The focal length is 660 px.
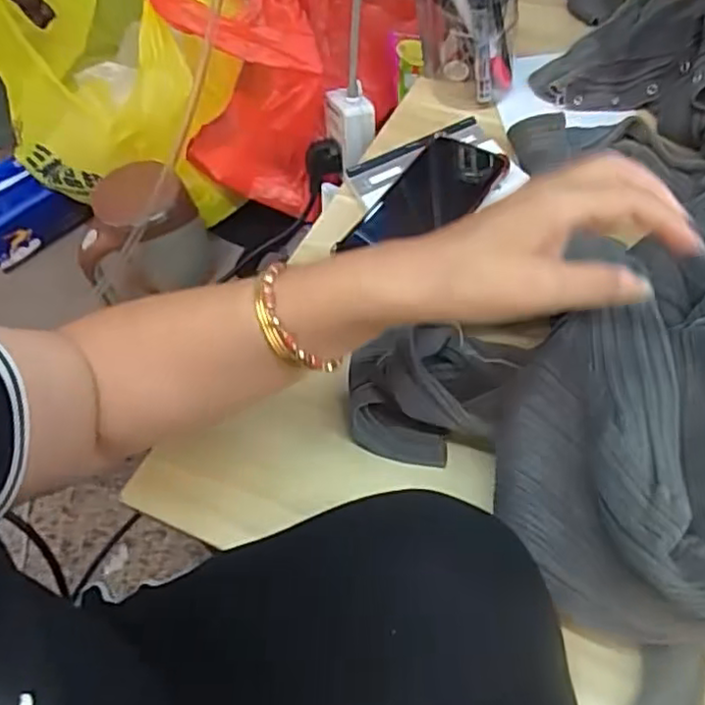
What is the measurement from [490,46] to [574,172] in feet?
1.07

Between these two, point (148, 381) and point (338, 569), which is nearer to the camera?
point (148, 381)

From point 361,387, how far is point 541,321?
14.6 centimetres

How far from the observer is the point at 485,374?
1.473 feet

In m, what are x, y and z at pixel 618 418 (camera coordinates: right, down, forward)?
(0.155, 0.038, 0.370)

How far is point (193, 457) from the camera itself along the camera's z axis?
46.9 centimetres

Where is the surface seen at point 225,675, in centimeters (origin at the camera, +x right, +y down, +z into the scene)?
(-7.1, 18.6, 40.4)

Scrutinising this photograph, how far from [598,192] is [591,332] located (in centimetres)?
12.0

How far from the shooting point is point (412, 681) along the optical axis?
39.3 cm

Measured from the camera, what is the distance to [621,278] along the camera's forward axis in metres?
0.30

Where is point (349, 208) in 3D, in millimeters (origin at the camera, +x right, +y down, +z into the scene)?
(-1, -127, 577)

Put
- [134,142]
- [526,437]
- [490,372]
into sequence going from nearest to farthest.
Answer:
[526,437] → [490,372] → [134,142]

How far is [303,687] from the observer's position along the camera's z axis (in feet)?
1.31

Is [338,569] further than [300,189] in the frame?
No

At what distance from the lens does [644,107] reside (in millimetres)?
585

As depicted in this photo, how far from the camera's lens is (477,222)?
0.31 metres

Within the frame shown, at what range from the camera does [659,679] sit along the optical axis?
1.159ft

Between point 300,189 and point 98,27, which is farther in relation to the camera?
point 98,27

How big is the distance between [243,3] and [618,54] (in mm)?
372

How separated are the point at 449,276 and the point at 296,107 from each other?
1.375ft

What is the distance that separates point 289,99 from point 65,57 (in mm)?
292

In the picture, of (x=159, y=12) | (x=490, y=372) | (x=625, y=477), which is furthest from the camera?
(x=159, y=12)

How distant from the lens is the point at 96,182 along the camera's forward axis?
2.371 feet
